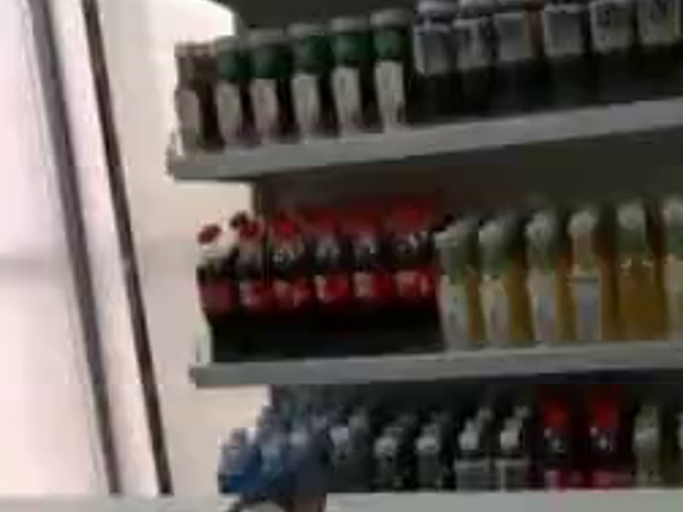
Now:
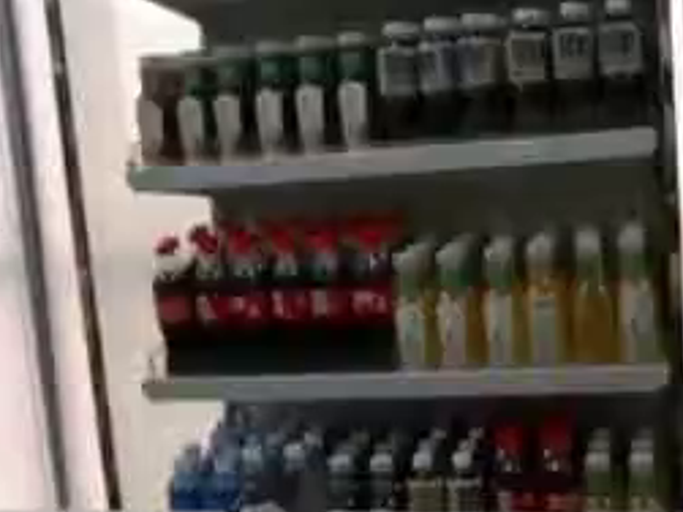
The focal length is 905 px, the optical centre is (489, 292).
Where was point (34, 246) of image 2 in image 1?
[78, 238]
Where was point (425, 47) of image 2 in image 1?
[460, 24]
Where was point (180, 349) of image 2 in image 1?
[225, 336]
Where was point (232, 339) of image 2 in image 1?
[277, 323]
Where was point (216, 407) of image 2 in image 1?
[261, 392]
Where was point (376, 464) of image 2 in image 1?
[422, 445]
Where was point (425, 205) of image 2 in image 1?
[466, 184]
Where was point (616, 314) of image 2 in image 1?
[661, 288]
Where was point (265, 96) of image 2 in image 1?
[300, 80]
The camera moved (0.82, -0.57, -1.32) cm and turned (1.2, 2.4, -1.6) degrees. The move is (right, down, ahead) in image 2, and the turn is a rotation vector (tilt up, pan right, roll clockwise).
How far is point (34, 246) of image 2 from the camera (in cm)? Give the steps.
Same point in image 1: (78, 238)
Lens distortion: small
Without the rotation = (78, 238) rotated by (-1.2, -2.4, 1.6) degrees = (33, 244)
Disparity in y = 244 - 246 = -2 px, too small to triangulate
Depth: about 226.6 cm
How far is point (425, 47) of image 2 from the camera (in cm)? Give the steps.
Same point in image 1: (460, 24)
Lens distortion: small
Without the rotation = (460, 24) rotated by (-1.2, -2.4, 1.6) degrees = (429, 43)
Disparity in x = 429 - 425 = 4 px, too small to triangulate
Depth: about 143.8 cm
